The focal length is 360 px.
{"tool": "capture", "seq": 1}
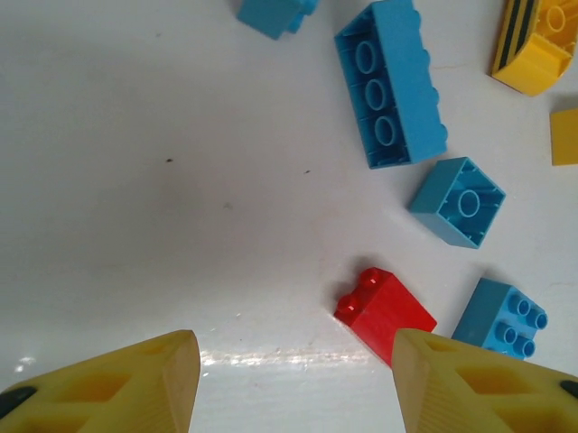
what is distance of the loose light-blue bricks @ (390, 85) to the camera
around 6 inches

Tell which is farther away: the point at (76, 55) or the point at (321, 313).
the point at (321, 313)

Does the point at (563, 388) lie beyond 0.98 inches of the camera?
yes

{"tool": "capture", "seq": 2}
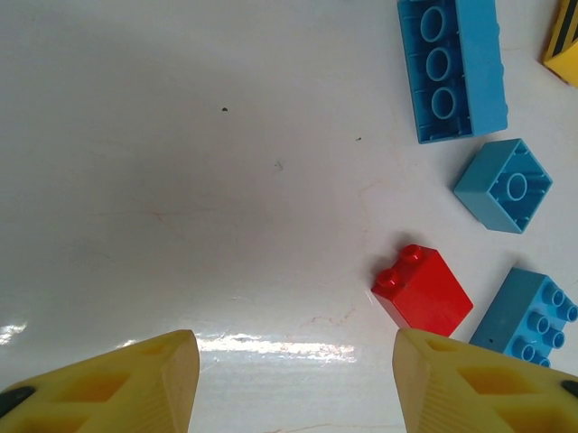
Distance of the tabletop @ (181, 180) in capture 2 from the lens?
around 5 inches

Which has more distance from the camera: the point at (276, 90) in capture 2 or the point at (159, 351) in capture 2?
the point at (276, 90) in capture 2

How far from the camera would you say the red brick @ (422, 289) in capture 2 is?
around 6 inches

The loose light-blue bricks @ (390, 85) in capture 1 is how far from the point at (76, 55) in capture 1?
around 5 inches

